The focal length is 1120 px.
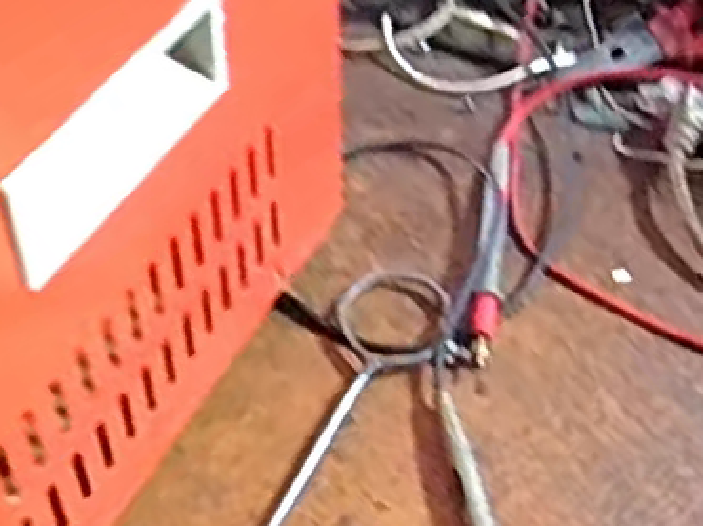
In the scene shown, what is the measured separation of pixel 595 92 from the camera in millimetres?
531

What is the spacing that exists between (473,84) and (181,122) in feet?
0.791

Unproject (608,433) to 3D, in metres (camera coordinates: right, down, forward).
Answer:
(0.094, 0.063, 0.408)

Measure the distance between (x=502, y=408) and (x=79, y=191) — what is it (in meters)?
0.187

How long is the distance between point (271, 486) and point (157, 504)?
37mm

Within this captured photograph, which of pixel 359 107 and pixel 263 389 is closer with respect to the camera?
pixel 263 389

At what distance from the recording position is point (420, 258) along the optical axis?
46.0 cm

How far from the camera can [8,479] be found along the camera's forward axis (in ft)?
1.005

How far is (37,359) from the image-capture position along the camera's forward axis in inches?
11.83

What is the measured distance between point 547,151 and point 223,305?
0.617ft

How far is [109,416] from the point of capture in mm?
347

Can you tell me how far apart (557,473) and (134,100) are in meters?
0.198

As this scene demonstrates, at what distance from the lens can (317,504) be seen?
0.391m

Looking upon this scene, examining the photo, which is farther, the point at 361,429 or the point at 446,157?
the point at 446,157

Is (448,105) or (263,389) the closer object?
(263,389)

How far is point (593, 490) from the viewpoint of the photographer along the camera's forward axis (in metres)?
0.393

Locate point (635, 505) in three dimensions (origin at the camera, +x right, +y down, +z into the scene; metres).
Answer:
(0.099, 0.085, 0.388)

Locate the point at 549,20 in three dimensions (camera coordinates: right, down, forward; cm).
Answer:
(10.3, -12.7, 56.8)

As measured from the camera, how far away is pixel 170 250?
1.120ft

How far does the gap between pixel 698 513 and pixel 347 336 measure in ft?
0.471

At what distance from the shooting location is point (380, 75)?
1.782 ft
